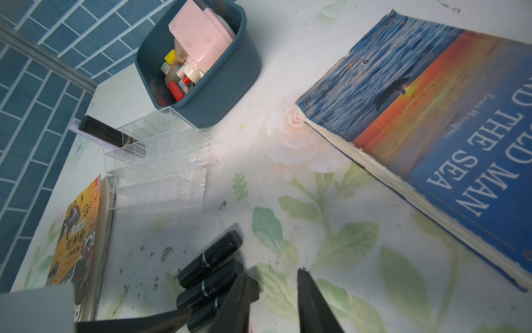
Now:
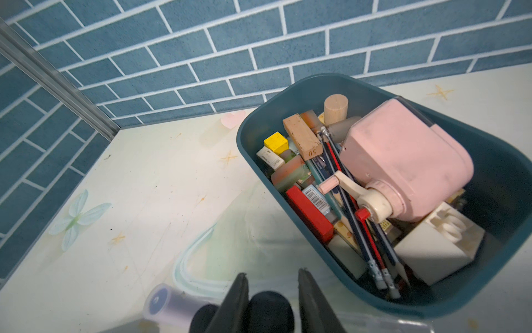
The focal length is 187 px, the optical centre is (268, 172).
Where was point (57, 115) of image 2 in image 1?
[51, 80]
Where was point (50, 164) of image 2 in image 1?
[60, 117]
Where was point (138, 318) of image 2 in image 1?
[111, 174]
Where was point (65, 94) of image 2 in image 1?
[51, 63]
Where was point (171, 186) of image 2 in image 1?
[126, 109]
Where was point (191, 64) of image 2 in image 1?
[117, 11]
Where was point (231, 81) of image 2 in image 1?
[152, 18]
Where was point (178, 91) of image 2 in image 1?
[121, 39]
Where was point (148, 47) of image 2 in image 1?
[82, 5]
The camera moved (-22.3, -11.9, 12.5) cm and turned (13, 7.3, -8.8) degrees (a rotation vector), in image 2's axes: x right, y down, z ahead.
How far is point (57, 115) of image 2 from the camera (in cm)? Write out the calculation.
In image 1: (51, 80)
Lens distortion: small, but non-square pixels can throw off triangulation
Estimated depth: about 40.9 cm
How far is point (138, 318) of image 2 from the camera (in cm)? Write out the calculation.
In image 1: (111, 174)
Lens distortion: small, but non-square pixels can throw off triangulation
Estimated depth: about 20.8 cm
